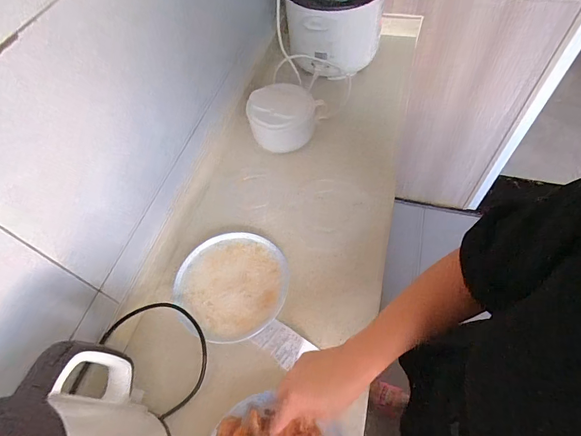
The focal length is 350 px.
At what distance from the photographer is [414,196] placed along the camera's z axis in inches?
63.83

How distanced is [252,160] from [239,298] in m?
0.321

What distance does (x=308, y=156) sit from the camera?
2.567 ft

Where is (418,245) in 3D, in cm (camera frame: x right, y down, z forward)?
(63.7, 13.6, 169.1)

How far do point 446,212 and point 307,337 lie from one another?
4.226 feet

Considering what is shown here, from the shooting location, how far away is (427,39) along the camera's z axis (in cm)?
104.6

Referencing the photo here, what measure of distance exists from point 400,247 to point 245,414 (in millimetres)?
1378

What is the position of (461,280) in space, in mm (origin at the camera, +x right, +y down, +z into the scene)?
(193, 71, 382)

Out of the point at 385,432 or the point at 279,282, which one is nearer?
the point at 279,282

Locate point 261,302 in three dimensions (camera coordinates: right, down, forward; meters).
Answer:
(-0.049, 0.144, 0.586)

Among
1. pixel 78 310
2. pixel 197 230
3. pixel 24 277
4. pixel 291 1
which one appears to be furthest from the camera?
pixel 291 1

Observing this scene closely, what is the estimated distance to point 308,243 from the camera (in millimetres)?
657

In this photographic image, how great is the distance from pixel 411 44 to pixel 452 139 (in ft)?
1.722

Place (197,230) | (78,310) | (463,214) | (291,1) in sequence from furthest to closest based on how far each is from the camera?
(463,214) > (291,1) > (197,230) > (78,310)

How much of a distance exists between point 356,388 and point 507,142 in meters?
1.285

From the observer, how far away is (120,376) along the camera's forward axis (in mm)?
443

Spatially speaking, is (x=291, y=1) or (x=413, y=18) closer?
(x=291, y=1)

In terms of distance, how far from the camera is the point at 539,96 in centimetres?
110.7

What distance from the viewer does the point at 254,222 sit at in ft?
2.286

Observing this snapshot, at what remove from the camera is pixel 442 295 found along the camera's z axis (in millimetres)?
387

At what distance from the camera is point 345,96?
0.991 meters

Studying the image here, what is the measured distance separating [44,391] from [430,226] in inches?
63.32

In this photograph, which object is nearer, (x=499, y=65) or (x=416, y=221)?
(x=499, y=65)
